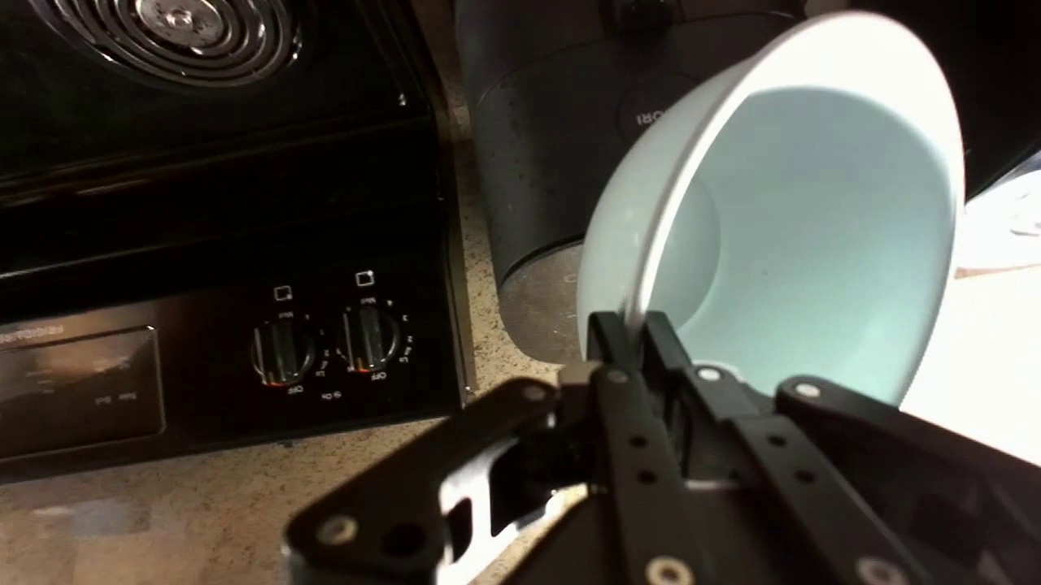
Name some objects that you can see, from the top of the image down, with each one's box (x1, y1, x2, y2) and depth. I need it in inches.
black electric stove: [0, 0, 468, 481], 22.2 in
black air fryer: [455, 0, 804, 362], 14.8 in

